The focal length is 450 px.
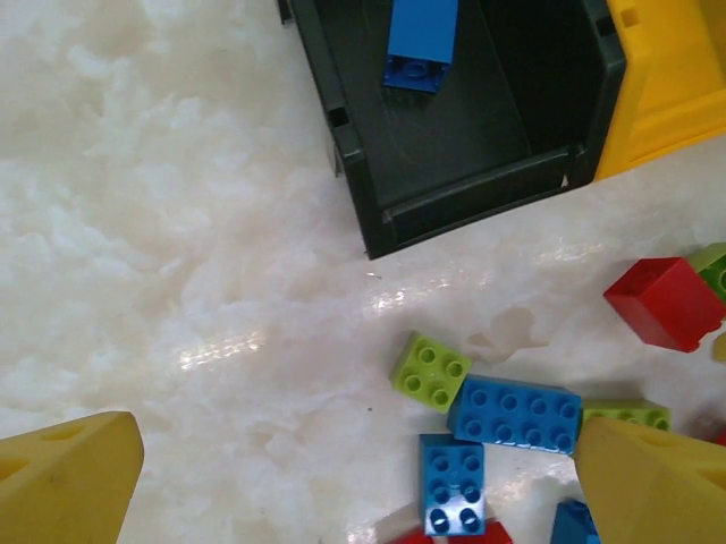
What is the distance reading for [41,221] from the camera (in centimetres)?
24.4

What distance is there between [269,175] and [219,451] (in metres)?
0.16

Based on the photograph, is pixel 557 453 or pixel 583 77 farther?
pixel 557 453

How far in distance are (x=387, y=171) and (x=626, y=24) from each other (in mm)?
123

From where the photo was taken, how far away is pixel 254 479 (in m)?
0.25

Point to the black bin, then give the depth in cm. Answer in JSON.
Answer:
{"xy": [478, 194], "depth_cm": 21.2}

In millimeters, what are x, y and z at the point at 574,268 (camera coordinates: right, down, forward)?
(126, -4, 255)

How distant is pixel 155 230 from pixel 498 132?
199 millimetres

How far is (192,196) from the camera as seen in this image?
0.25 m

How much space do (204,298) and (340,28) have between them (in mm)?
168

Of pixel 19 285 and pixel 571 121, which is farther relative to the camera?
pixel 19 285

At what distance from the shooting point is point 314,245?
249 mm

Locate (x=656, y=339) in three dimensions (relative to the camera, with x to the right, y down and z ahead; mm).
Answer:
(163, 35, 240)

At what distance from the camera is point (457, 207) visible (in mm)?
214

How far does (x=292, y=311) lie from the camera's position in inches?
9.79

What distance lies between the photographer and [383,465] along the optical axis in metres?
0.25

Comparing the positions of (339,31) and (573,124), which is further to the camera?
(339,31)

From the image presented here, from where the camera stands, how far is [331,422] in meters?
0.25
